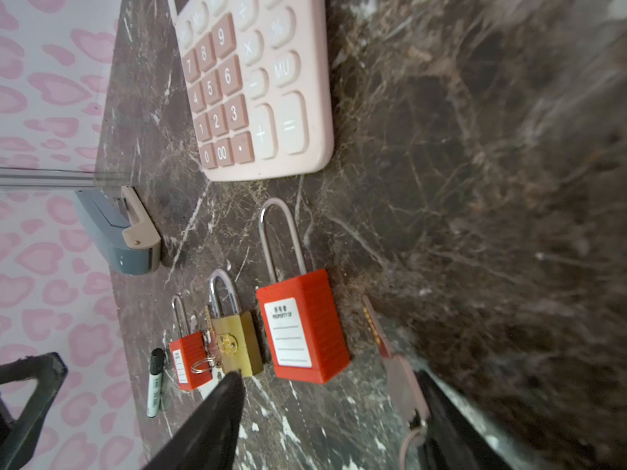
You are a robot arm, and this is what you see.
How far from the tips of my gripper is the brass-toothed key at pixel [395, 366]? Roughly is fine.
3 cm
